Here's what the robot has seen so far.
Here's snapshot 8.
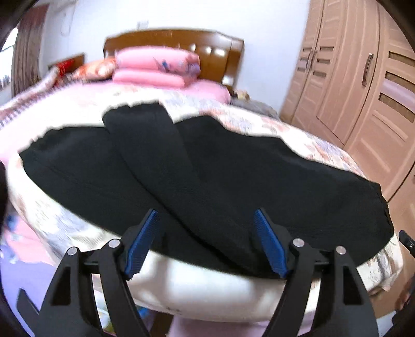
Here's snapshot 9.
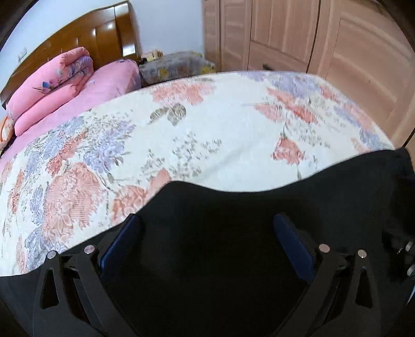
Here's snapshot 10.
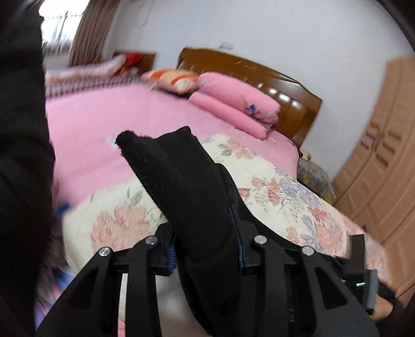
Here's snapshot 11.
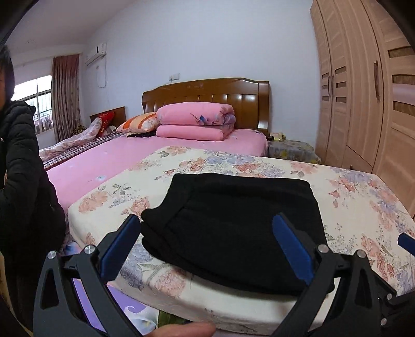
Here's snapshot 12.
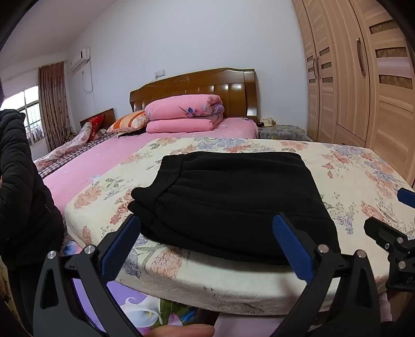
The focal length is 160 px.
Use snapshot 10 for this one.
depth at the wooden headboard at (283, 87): 132.1 cm
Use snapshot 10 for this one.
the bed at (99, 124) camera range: 57.9 cm
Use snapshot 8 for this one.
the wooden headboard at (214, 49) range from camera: 126.8 cm
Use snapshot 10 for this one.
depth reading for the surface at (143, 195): 27.1 cm
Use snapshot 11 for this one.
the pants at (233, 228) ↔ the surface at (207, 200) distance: 8.0 cm
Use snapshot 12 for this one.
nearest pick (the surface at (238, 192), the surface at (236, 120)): the surface at (238, 192)
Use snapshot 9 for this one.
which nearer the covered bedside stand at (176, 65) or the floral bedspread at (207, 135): the floral bedspread
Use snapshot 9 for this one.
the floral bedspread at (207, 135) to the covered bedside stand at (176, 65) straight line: 107.5 cm
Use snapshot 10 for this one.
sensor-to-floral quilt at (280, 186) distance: 45.1 cm
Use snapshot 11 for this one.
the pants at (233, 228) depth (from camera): 20.9 cm
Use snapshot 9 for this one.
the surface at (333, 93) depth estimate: 27.3 cm
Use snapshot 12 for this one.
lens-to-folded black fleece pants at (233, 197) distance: 21.2 cm
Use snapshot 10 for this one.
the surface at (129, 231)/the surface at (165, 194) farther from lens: the surface at (129, 231)
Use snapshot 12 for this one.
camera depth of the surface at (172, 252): 21.2 cm
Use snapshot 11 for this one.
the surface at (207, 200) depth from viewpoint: 27.6 cm
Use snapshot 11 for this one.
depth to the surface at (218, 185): 29.8 cm
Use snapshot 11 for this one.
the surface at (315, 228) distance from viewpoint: 20.4 cm
